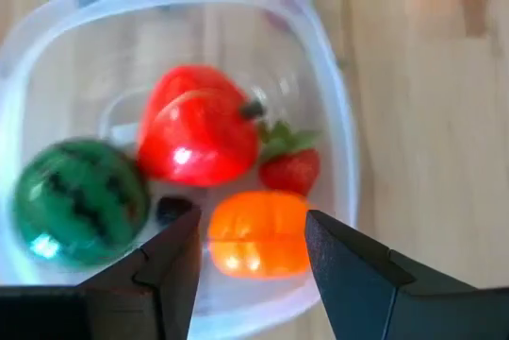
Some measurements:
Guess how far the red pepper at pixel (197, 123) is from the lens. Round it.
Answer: About 5 inches
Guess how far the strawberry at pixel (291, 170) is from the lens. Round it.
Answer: About 6 inches
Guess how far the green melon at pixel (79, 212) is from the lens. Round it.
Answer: About 5 inches
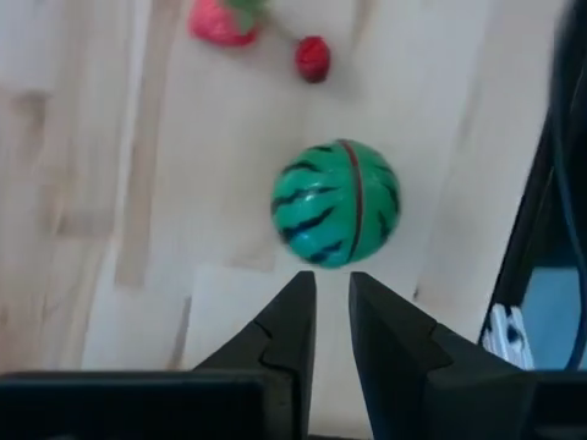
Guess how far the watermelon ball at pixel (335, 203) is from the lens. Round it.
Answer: About 7 inches
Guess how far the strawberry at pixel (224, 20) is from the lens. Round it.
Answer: About 7 inches
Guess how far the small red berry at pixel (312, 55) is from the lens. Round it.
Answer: About 7 inches
